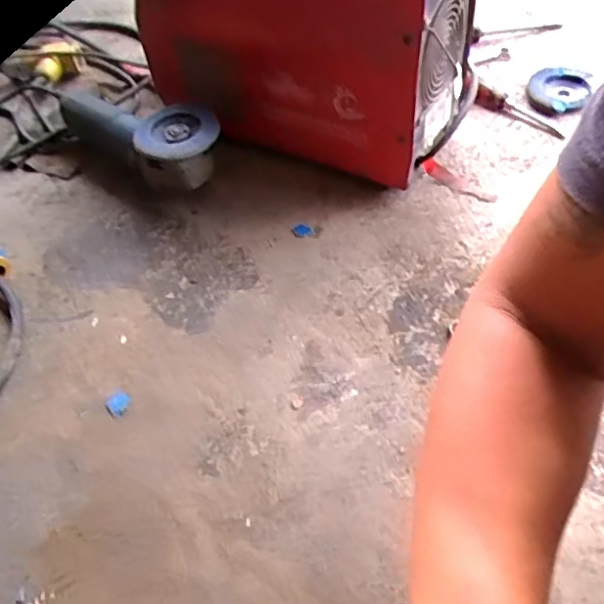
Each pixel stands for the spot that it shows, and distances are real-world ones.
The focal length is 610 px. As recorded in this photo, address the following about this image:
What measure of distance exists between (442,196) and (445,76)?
0.434 ft

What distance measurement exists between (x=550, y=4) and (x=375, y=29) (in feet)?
1.41

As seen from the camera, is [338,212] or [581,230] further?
[338,212]

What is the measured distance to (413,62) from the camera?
1.853 feet

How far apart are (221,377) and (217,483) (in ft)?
0.34

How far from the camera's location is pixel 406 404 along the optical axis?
21.73 inches

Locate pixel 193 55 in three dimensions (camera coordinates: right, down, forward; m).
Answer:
(-0.137, -0.310, 0.761)

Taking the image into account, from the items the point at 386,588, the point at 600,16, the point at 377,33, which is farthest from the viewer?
the point at 600,16

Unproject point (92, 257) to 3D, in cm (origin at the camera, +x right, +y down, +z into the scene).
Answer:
(-24.0, -5.0, 69.2)

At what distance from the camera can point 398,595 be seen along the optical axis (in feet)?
1.49

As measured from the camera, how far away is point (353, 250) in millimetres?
667

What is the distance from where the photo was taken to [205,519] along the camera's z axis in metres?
0.51

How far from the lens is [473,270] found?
0.64m

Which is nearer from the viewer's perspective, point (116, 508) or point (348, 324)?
point (116, 508)

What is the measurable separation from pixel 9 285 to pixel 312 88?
0.40m

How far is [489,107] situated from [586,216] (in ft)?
1.78

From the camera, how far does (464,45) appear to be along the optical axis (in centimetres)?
66.2

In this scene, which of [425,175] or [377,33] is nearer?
[377,33]

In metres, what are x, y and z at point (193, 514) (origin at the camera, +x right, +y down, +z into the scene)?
(-0.091, 0.179, 0.508)

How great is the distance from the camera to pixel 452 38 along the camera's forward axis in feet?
2.06

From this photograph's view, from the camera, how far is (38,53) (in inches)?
36.63

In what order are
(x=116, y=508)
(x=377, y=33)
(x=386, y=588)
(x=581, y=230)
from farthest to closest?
(x=377, y=33) > (x=116, y=508) > (x=386, y=588) > (x=581, y=230)

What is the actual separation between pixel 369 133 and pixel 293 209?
12.2 cm
